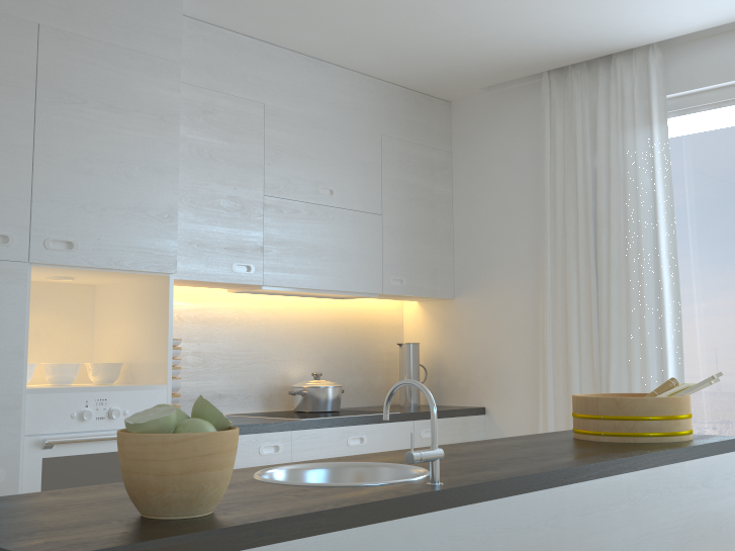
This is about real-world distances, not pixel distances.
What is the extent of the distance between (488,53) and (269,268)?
1.51 metres

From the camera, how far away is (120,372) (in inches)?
146

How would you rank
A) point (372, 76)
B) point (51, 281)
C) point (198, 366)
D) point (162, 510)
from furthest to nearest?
point (372, 76) → point (198, 366) → point (51, 281) → point (162, 510)

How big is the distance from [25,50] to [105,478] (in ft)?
5.07

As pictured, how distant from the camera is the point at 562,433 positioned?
10.3ft

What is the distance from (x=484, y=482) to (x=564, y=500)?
321mm

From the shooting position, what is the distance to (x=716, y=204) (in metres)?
4.16

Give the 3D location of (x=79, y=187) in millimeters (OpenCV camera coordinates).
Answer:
(-1040, -318, 3236)

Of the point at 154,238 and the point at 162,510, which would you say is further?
the point at 154,238

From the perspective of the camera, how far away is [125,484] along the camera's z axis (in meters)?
1.50

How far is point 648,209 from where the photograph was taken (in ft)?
13.9

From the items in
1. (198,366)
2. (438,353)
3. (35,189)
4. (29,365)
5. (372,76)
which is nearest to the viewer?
(35,189)

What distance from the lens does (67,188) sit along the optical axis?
3.20 meters

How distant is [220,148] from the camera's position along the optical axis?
3962 millimetres

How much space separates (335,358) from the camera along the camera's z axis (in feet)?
16.1

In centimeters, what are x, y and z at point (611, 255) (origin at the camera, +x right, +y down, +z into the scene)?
(118, -10, 431)

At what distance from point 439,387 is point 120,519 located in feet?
12.2

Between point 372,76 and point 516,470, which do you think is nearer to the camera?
point 516,470

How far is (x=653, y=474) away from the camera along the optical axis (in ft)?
8.01

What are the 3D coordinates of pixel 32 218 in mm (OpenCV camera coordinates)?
(-1155, -196, 3102)

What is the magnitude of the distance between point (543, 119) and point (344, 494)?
10.9 feet

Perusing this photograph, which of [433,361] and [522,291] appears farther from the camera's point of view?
[433,361]

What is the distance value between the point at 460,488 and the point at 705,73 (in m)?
3.02
